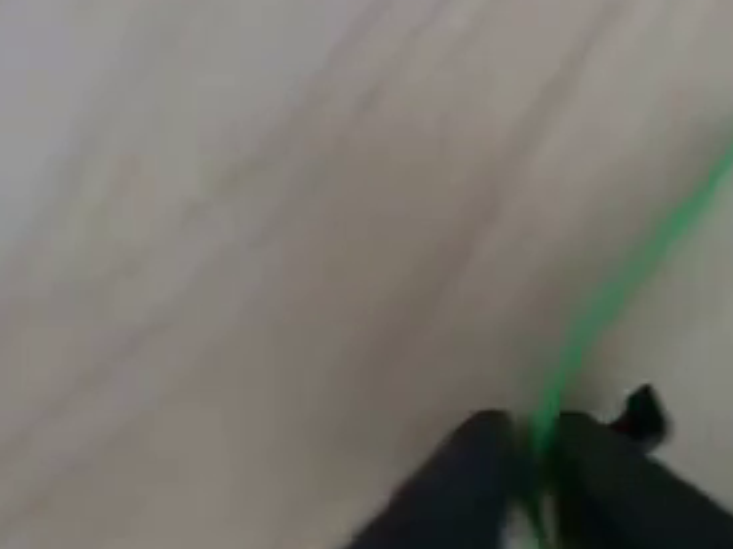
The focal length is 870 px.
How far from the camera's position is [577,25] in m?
0.09

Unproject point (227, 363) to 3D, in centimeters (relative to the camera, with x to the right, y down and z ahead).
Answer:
(-1.4, 0.9, 8.8)

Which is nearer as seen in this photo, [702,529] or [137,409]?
[702,529]

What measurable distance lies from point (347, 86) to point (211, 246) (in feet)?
0.07

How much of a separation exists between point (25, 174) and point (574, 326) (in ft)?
0.19

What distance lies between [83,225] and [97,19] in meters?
0.02

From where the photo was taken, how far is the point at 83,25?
88 mm

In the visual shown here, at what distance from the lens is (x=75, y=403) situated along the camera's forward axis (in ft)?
0.30

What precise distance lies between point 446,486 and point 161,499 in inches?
1.24

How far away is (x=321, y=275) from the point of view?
83 millimetres

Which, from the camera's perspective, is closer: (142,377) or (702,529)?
(702,529)

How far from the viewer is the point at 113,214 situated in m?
0.09

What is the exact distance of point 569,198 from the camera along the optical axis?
8.1cm

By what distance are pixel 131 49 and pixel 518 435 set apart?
0.180 ft

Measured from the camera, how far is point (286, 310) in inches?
3.29

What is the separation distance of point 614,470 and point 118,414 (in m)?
0.05

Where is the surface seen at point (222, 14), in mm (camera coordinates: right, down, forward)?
(-14, -26, 87)

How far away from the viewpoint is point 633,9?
86 mm

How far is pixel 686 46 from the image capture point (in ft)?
0.28

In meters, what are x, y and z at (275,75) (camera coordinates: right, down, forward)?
(-0.009, -0.020, 0.088)
